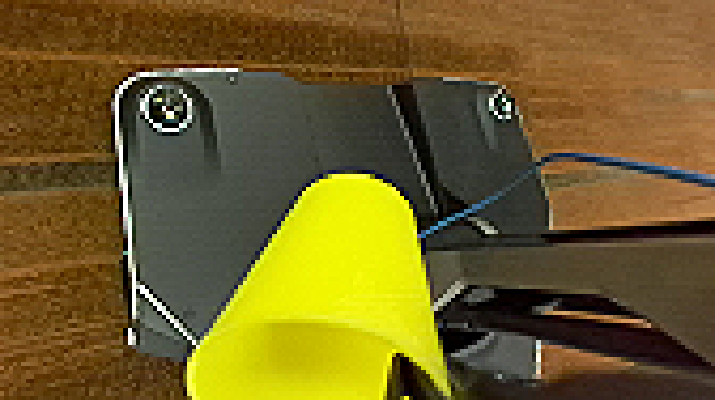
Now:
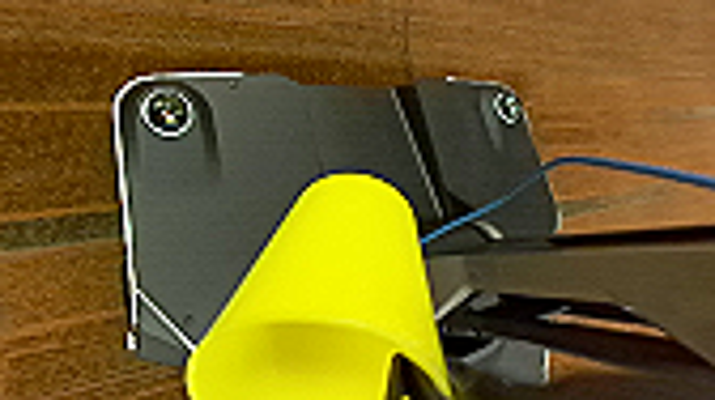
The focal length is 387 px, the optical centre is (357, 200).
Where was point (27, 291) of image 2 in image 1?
[19, 233]
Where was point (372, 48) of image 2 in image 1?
[364, 15]
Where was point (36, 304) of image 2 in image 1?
[28, 246]
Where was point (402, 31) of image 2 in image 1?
[394, 1]
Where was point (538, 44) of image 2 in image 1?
[528, 20]
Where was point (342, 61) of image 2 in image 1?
[333, 26]
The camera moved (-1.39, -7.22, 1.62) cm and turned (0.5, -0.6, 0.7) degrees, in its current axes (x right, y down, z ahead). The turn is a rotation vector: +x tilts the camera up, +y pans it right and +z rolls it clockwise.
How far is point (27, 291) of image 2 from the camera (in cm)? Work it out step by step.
Match in image 1: (19, 233)
Lens distortion: small
Without the rotation = (19, 233) rotated by (-0.5, 0.6, -0.7) degrees = (26, 240)
Disparity in y = 240 - 291 = -51 px
Pixels from centre = 240 - 200 = 40 px
Depth = (focal length * move down - pixels from centre * move ahead) / disparity = (387 * (-7.22) - 40 * 1.62) / (-51) = (-2794.14 - 64.8) / (-51) = -2858.94 / (-51) = 56.1 cm
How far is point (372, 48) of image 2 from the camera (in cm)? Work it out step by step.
Match in image 1: (364, 15)
Lens distortion: small
Without the rotation = (364, 15) rotated by (-0.5, 0.6, -0.7) degrees = (366, 19)
Disparity in y = 19 - 48 = -29 px
Pixels from centre = 19 - 200 = -181 px
Depth = (focal length * move down - pixels from centre * move ahead) / disparity = (387 * (-7.22) - (-181) * 1.62) / (-29) = (-2794.14 - (-293.22)) / (-29) = -2500.92 / (-29) = 86.2 cm
